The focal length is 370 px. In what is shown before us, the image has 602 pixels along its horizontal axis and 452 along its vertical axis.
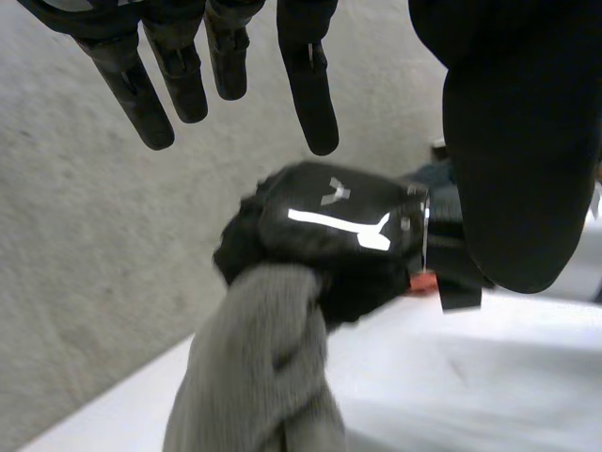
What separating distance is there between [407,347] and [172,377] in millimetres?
371

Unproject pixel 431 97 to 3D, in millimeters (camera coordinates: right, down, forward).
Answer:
(610, -621, 1734)

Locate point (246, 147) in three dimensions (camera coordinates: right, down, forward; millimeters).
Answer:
(-131, -194, 878)

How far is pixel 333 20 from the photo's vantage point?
1186mm

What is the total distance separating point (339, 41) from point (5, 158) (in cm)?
100.8

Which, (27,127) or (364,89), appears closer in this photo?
(27,127)

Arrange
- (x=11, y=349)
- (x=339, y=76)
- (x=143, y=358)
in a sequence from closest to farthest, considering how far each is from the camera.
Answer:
(x=11, y=349) → (x=143, y=358) → (x=339, y=76)

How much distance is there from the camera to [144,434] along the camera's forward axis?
1.520 feet

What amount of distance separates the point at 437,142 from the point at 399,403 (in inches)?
61.93

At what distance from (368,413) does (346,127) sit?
974 millimetres

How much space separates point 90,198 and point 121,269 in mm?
131

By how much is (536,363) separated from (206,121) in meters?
0.718

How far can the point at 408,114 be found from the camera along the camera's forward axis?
5.068ft

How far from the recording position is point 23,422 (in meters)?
0.524

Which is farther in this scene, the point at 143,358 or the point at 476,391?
the point at 143,358

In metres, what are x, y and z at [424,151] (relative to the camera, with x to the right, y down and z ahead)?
(0.552, -0.351, 1.655)

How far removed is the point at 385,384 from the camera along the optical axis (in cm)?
42.4

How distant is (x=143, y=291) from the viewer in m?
0.667

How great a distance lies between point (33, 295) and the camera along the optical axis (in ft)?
1.779

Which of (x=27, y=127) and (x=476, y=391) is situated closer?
(x=476, y=391)

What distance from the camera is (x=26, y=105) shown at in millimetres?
552

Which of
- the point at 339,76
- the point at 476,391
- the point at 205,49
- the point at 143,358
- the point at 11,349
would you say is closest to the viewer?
the point at 476,391

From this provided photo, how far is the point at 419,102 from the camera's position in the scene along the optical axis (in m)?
1.639
